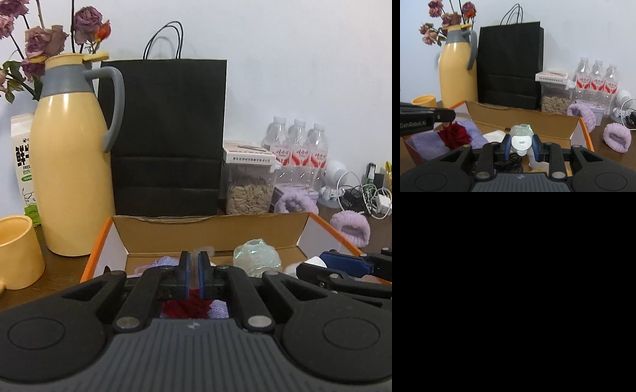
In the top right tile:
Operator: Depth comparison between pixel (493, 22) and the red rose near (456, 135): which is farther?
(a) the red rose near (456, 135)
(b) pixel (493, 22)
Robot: b
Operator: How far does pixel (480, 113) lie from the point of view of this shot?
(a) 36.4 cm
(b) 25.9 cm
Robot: a
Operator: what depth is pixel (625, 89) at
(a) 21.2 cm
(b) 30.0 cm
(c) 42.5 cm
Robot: c
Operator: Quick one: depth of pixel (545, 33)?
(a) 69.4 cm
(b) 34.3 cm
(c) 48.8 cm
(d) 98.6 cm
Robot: c
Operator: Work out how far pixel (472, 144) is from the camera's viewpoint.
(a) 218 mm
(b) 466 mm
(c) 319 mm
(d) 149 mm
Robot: a
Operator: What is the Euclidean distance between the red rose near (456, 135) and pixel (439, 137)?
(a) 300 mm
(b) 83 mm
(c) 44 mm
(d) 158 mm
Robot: c
